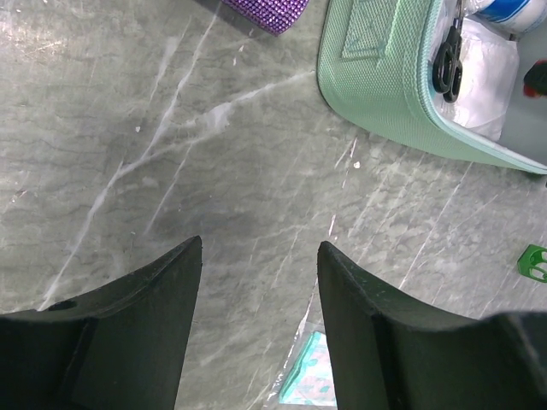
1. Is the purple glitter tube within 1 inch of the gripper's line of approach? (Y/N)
N
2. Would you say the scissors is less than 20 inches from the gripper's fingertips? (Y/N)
Y
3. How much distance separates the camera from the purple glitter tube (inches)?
Approx. 6.7 inches
